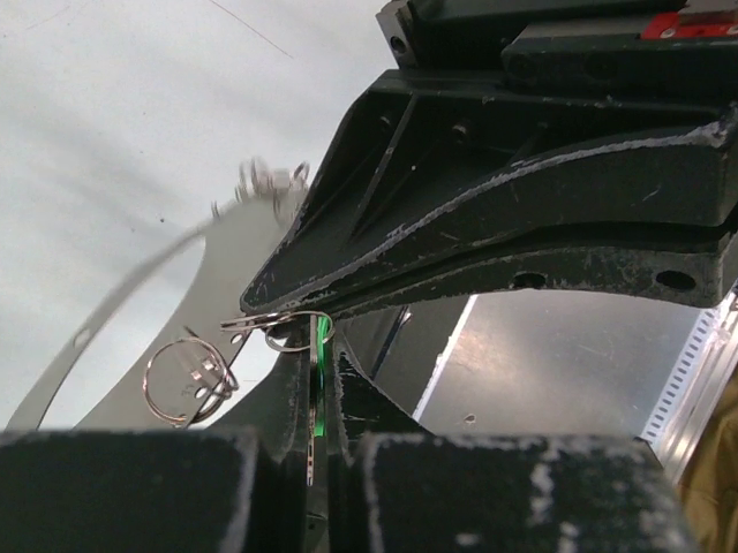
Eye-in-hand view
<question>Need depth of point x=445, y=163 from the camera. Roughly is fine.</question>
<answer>About 14 cm.</answer>
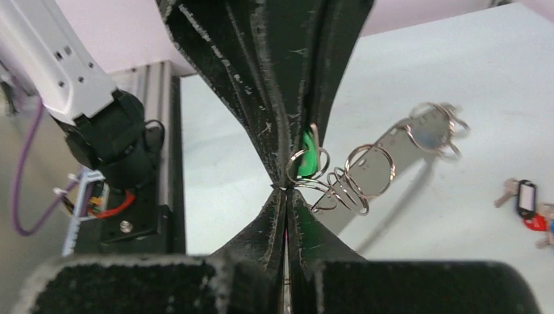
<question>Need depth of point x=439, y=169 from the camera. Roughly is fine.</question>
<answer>About 44 cm.</answer>
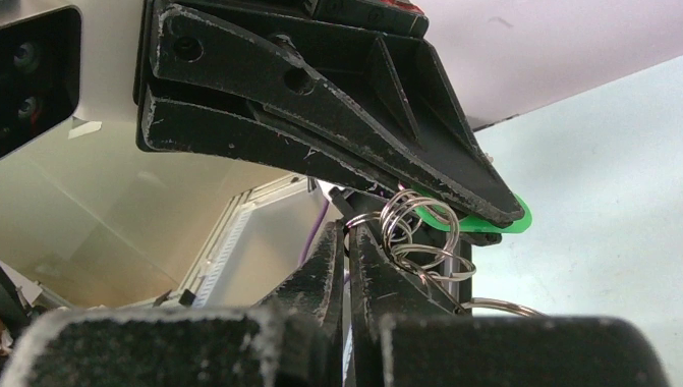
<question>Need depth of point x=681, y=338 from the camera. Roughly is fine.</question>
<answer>About 33 cm.</answer>
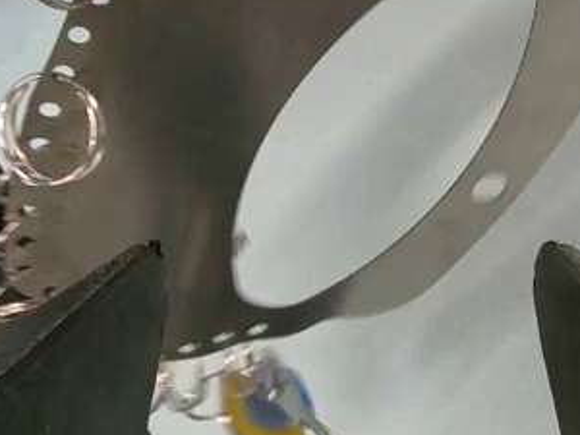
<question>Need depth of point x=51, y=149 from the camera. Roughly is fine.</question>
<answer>About 17 cm.</answer>
